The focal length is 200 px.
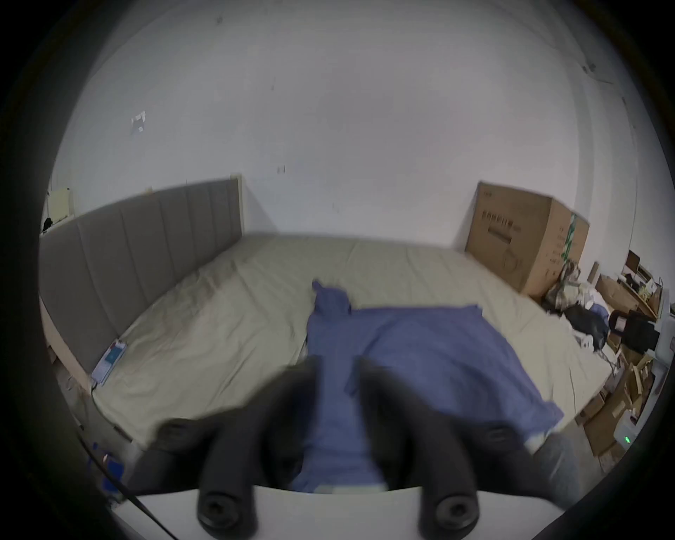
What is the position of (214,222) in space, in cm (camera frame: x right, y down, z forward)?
(-58.9, -22.9, 81.6)

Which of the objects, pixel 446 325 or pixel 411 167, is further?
pixel 411 167

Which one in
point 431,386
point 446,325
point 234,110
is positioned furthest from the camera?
point 234,110

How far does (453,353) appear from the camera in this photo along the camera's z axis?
40.8cm

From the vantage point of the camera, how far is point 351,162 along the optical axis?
3.342 ft

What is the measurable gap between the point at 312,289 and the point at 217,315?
300mm

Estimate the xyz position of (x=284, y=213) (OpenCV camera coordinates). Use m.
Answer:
(-0.326, -0.349, 1.152)

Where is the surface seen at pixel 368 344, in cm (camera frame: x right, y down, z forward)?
(7.1, 17.1, 43.9)

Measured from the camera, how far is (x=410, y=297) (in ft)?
2.07

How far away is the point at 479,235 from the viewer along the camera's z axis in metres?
1.05

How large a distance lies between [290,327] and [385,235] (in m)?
0.92

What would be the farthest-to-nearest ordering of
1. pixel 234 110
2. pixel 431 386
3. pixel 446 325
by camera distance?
pixel 234 110
pixel 446 325
pixel 431 386

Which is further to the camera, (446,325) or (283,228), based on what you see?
(283,228)

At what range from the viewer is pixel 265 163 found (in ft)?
3.33

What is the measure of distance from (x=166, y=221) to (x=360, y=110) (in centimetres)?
108.3

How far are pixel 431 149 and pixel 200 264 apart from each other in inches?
53.34

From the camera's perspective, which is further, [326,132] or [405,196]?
[405,196]

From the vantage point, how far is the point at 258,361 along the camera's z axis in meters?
0.37

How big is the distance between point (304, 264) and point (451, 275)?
0.65 m

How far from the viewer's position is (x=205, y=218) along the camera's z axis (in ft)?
2.43

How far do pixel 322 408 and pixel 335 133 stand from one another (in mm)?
1194

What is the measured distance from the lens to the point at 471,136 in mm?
880

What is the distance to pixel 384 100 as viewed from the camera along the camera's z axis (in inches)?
32.96
